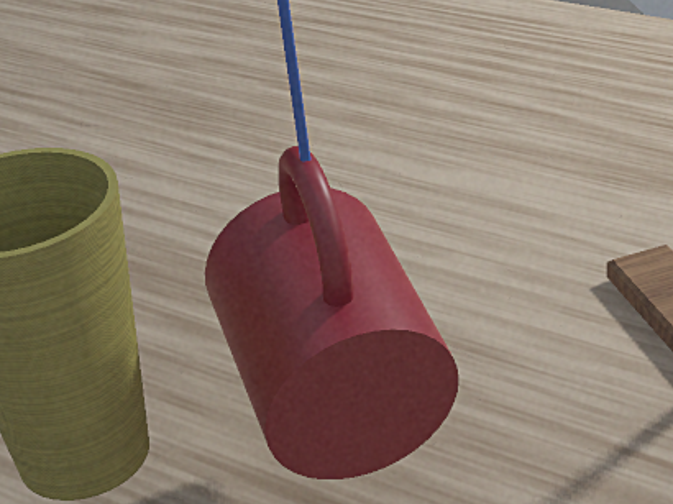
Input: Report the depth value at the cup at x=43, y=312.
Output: 428 millimeters
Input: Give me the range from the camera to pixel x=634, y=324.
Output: 578 millimeters
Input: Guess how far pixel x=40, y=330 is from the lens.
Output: 432 millimeters
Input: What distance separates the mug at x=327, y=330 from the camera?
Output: 429 millimeters
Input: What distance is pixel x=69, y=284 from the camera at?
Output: 427 millimeters
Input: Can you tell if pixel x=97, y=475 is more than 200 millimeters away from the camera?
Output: yes
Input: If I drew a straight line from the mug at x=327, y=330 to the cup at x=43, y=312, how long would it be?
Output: 87 millimeters
